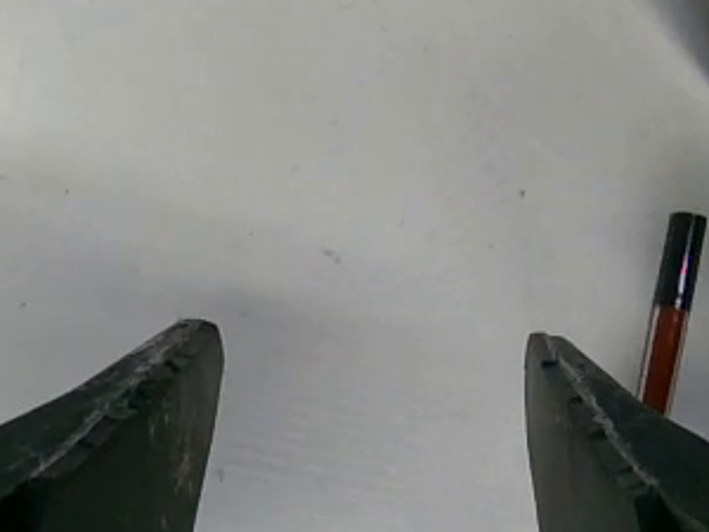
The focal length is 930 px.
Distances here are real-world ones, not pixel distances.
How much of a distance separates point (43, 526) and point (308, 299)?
0.217 m

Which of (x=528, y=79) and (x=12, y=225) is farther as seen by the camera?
(x=528, y=79)

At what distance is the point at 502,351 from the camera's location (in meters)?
0.335

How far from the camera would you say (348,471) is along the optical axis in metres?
0.312

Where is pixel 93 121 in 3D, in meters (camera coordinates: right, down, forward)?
(-0.074, -0.041, 0.266)

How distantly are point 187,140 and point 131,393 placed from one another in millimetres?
175

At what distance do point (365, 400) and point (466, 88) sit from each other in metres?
0.112

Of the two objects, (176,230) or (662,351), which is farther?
(662,351)

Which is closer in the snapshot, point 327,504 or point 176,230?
point 176,230

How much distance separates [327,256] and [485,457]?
0.098m

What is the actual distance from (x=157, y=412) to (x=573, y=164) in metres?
0.253

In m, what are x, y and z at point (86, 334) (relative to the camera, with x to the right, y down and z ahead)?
(-0.076, 0.019, 0.271)

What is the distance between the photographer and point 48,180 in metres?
0.262

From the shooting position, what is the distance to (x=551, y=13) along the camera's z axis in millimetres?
331

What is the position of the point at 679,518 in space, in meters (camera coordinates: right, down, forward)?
(0.026, 0.020, 0.072)

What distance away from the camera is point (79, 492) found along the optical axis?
9.2 centimetres

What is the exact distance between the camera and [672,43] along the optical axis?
1.173 ft

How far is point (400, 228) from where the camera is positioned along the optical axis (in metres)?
0.312

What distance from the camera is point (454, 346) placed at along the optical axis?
326 millimetres

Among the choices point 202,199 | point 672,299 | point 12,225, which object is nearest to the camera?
point 12,225

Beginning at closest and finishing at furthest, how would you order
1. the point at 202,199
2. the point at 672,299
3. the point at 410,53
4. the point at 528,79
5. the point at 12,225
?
the point at 12,225
the point at 202,199
the point at 410,53
the point at 528,79
the point at 672,299

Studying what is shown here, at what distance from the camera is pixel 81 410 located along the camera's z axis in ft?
0.350

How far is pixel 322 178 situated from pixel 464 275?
0.064 meters
